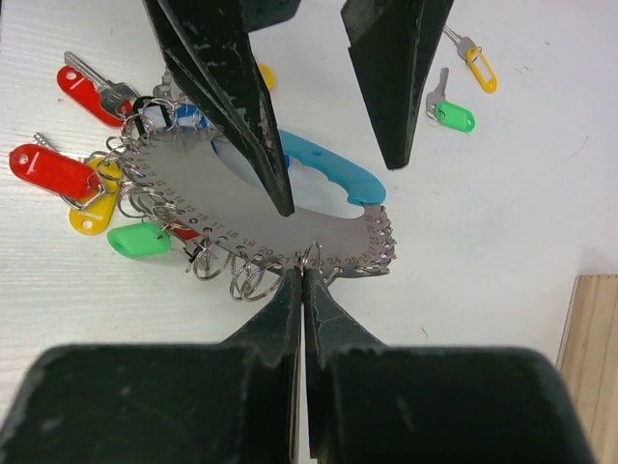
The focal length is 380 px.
Toward the numbered curved metal plate at (179, 159), the green key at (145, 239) must move in the image in this vertical direction: up.
Relative to the green key, the gripper is on the right.
On the horizontal axis of the image, the numbered curved metal plate at (179, 159) is positioned relative to the gripper on the left.
